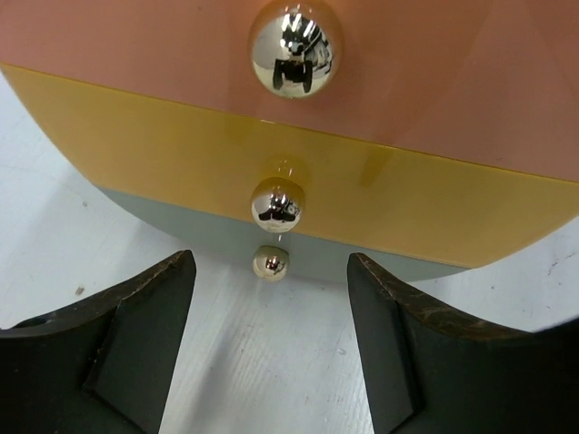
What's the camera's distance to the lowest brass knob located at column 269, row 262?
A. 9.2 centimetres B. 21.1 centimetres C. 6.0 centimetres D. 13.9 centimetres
B
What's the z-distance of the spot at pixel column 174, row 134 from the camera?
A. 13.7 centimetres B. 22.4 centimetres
A
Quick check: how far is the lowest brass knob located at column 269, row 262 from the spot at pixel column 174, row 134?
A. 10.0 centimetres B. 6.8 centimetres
A
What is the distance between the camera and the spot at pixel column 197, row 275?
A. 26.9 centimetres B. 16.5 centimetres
A
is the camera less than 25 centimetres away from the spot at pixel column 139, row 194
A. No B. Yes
B
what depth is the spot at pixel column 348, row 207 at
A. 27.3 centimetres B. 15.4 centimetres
B
